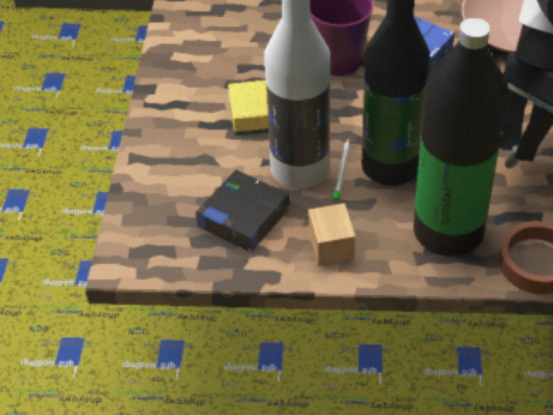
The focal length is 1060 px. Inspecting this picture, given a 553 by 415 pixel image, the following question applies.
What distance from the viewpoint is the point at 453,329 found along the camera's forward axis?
6.425 ft

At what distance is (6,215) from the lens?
2.191 m

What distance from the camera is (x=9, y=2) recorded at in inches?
104.67

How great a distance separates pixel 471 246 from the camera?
125.3 cm

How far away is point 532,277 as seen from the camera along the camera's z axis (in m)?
1.201

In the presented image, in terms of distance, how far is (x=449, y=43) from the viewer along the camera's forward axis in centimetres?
142.1

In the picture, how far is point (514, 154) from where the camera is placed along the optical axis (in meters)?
1.233

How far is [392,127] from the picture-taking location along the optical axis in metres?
1.262

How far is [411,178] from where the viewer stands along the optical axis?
4.395ft
